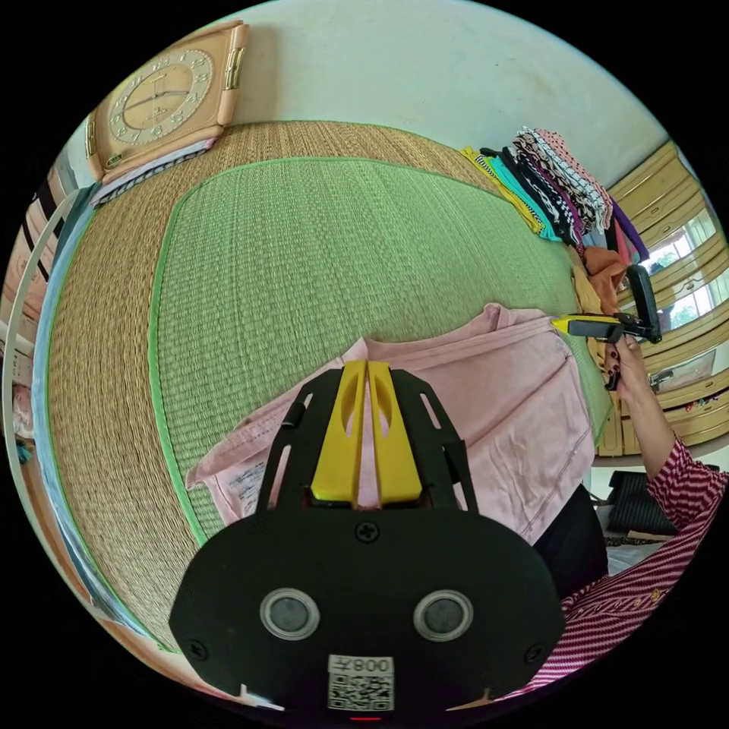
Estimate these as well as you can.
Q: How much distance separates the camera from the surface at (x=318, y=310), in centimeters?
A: 21.1cm
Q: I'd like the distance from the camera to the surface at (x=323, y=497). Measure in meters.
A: 0.061m
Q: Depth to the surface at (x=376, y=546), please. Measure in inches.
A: 1.7in
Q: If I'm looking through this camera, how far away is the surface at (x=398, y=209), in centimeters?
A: 28.2cm
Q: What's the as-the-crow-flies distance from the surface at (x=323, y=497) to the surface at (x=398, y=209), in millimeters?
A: 376mm
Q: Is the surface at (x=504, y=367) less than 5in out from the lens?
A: no
